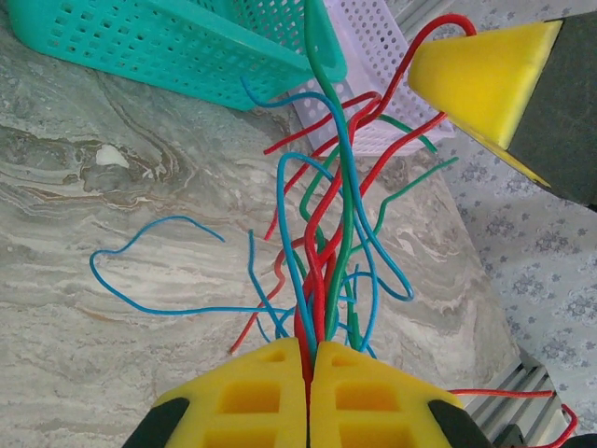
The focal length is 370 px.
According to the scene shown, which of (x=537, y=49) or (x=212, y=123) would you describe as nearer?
(x=537, y=49)

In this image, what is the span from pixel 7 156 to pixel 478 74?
25.1cm

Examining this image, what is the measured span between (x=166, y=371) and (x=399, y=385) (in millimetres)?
197

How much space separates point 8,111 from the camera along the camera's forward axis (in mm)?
224

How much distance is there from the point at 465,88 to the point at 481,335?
1.650ft

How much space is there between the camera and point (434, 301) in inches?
18.64

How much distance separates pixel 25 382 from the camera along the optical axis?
0.179 meters

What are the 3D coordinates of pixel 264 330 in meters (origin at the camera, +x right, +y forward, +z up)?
(-0.030, 0.284, -0.082)

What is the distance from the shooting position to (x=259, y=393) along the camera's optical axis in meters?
0.071

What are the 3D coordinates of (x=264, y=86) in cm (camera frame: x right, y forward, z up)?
(-3.3, 31.7, 12.0)

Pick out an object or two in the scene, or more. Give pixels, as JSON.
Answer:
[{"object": "red cable", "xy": [425, 28]}]

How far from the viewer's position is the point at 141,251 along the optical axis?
24.5 cm

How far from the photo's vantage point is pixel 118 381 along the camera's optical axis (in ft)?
0.674

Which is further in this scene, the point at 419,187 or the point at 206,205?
the point at 419,187

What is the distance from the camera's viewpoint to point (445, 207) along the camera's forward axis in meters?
0.626

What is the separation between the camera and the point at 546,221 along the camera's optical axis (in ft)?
2.071

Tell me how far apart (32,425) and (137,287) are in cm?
8.5

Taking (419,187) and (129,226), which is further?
(419,187)
